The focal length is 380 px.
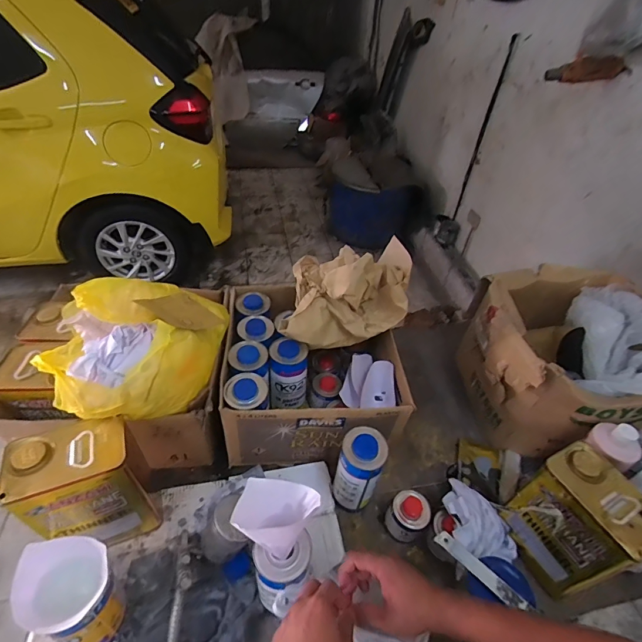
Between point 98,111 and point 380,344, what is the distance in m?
1.67

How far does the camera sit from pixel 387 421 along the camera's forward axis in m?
0.73

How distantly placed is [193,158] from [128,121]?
30.4cm

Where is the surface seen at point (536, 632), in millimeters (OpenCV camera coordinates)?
(231, 334, 408)

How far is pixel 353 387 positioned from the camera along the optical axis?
0.87 metres

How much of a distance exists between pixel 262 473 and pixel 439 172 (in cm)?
240.2

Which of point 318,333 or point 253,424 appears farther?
point 318,333

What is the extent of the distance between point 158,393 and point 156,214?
1.62 metres

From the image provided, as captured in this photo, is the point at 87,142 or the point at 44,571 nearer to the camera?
the point at 44,571

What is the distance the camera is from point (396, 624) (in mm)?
455

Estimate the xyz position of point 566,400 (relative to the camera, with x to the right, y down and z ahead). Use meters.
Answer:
(0.472, 0.153, 0.731)

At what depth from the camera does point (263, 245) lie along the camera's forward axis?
2808mm

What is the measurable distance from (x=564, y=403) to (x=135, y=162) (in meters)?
1.95

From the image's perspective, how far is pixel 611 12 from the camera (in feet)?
3.83

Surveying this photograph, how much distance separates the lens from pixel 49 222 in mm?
1883

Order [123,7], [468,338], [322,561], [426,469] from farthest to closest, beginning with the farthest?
[123,7] → [468,338] → [426,469] → [322,561]

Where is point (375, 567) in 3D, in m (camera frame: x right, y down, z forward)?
(0.069, 0.312, 0.481)

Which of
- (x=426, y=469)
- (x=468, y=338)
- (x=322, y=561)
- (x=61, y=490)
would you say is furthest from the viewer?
(x=468, y=338)

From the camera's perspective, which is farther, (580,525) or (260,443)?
(260,443)

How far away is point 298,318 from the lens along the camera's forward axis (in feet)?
2.69

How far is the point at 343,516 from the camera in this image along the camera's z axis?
77.8 cm

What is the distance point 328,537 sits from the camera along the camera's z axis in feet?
2.43

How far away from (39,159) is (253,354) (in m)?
1.66
